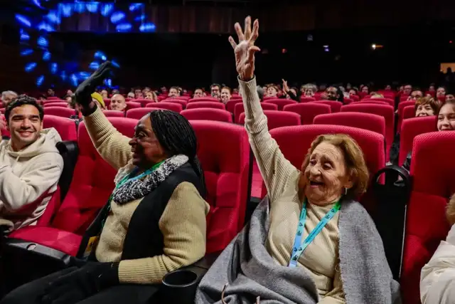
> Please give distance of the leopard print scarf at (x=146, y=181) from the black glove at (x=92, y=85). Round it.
0.5 metres
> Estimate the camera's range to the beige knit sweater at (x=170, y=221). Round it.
2.2 metres
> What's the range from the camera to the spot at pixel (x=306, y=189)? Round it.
2.3 metres
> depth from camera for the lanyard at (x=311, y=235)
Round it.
2.2 metres
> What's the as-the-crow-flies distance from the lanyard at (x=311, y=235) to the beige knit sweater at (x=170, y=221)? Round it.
0.5 metres
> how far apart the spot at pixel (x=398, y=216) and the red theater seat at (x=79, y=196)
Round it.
1.4 metres
